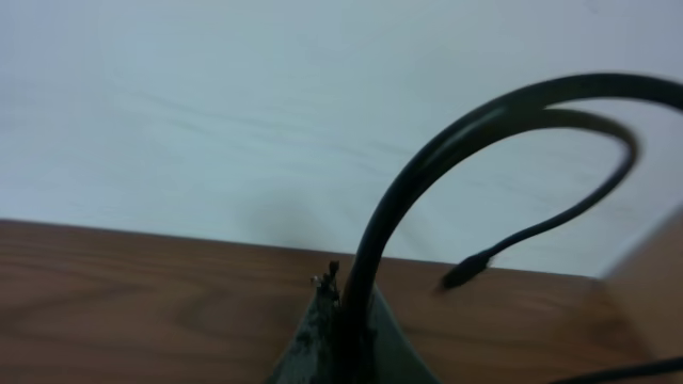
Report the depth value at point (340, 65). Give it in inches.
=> 11.3 inches
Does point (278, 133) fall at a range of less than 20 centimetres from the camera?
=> no
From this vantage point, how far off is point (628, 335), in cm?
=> 44.7 centimetres
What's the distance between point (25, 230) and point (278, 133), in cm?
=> 27.5 centimetres
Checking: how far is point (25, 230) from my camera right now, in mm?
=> 342 millimetres
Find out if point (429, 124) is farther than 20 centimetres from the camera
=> yes
